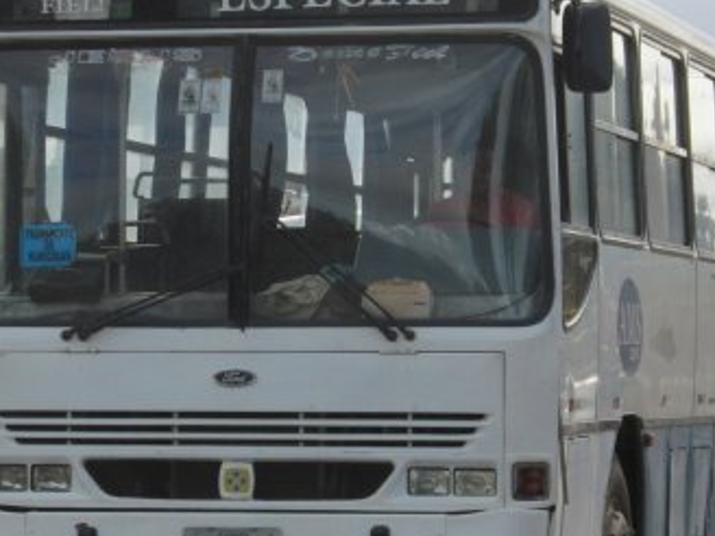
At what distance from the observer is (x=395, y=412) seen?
11.1 meters

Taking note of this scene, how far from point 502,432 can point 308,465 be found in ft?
2.46

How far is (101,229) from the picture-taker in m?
11.5

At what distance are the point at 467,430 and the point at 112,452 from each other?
1.38 m

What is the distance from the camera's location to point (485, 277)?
1130 centimetres

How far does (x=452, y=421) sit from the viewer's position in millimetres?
11131

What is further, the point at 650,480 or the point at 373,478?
the point at 650,480

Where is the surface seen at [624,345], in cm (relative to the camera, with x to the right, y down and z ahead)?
(116, 34, 1276)

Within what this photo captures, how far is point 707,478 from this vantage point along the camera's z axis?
14826mm

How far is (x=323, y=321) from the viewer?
11.2 meters

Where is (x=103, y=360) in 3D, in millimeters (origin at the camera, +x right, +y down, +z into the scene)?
(-987, 360, 11325)

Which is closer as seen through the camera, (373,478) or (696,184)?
(373,478)

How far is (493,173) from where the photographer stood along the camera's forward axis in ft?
37.3

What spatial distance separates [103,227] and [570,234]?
1850 millimetres

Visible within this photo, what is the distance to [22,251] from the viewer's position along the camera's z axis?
1156 centimetres

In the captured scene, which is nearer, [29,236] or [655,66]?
[29,236]

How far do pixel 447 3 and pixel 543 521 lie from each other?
2.07 m

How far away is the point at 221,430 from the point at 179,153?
3.66 feet

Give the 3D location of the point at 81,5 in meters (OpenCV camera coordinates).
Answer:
(-1.11, -1.06, 11.68)

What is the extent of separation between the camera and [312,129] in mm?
11432

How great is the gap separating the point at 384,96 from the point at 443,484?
1.55 metres
